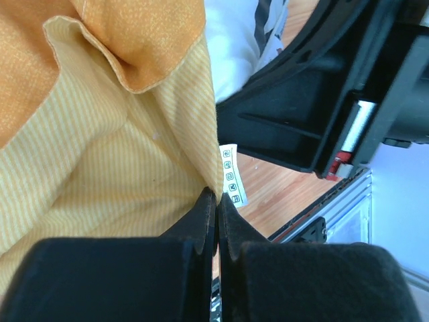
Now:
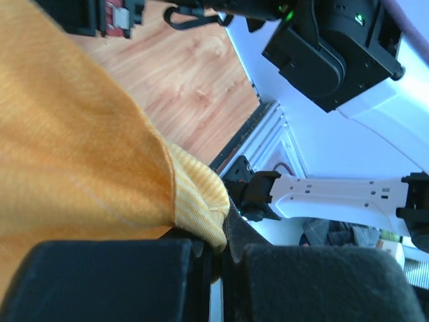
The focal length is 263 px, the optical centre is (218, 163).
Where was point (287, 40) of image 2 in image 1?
moved
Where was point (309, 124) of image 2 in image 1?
[397, 204]
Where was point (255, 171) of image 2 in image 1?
[327, 235]
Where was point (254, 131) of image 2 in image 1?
[340, 195]
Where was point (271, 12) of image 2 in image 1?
moved
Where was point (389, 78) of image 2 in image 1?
out of view
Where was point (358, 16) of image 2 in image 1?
out of view
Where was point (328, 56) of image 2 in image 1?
out of view
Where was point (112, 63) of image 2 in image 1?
hidden
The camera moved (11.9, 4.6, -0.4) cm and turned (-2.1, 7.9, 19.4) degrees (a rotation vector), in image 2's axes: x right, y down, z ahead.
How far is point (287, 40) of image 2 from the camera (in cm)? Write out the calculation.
Same point in image 1: it moved, so can't triangulate
Depth ≈ 16.5 cm
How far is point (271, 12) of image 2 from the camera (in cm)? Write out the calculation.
Same point in image 1: it moved, so can't triangulate
Depth ≈ 18.2 cm
